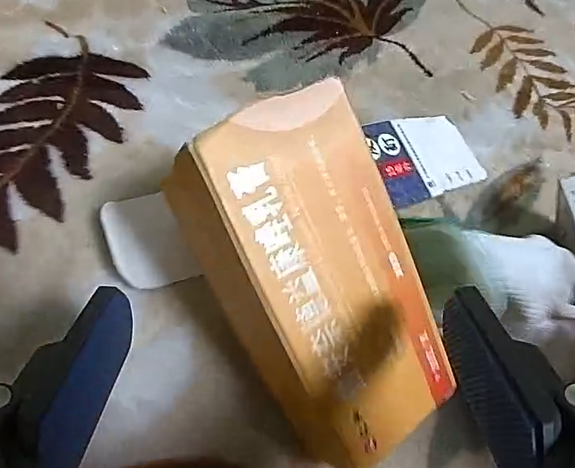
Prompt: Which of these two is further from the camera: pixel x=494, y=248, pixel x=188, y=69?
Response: Pixel x=188, y=69.

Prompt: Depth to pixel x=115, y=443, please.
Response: ~12.9 cm.

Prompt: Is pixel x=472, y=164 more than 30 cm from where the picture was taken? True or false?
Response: False.

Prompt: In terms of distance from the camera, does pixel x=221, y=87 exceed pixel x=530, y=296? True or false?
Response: True.

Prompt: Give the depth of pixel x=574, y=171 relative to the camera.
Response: ~26.4 cm.

